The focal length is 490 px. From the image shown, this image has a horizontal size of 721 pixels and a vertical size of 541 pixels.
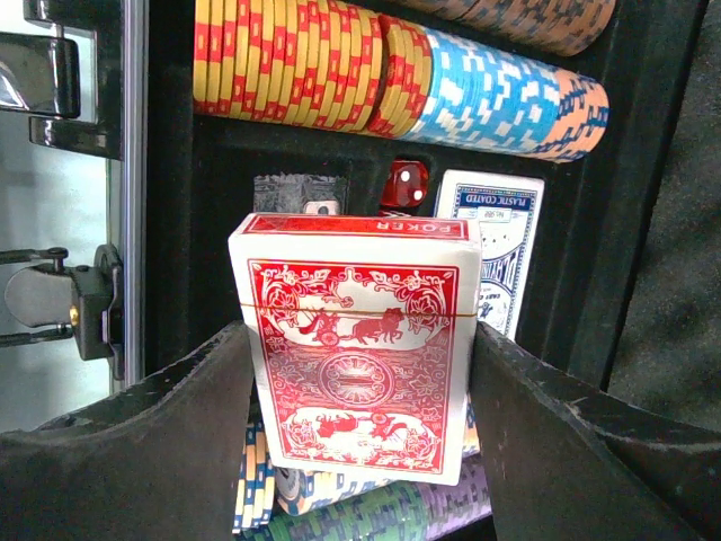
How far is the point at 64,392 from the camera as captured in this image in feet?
0.550

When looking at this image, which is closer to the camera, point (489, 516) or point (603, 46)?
point (603, 46)

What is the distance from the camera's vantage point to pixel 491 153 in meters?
0.212

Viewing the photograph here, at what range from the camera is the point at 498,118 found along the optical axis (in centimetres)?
18.1

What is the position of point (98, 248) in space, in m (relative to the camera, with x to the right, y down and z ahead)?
(-0.076, -0.006, 0.140)

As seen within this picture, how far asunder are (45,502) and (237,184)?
0.123 metres

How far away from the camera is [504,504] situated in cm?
10.5

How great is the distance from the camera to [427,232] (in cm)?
12.1

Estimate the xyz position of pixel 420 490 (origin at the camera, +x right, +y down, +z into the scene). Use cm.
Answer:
(2.9, 10.5, 23.0)

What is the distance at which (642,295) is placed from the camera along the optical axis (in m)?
0.244

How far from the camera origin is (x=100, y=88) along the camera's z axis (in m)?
0.113

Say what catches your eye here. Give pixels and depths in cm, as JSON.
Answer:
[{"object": "red-backed rectangular card deck", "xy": [354, 282], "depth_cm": 12.3}]

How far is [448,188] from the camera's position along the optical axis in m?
0.204

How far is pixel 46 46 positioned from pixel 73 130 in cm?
1.9

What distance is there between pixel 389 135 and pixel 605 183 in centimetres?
11.7

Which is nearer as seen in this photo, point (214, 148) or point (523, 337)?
point (214, 148)

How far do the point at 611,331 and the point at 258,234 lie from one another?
0.668ft
